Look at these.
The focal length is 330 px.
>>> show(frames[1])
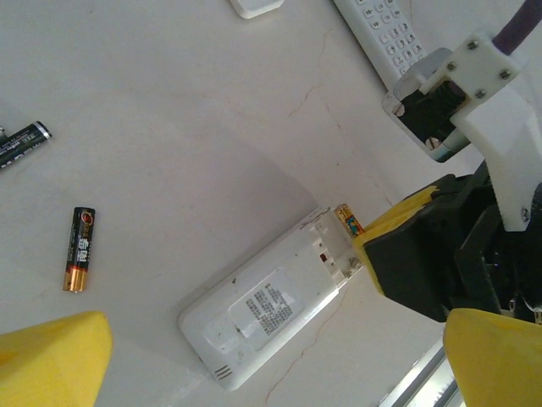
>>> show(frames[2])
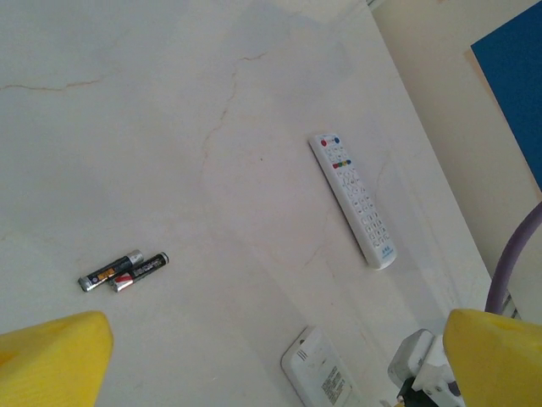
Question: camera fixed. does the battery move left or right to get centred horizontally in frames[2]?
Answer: Right.

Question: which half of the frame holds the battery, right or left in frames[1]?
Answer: Left.

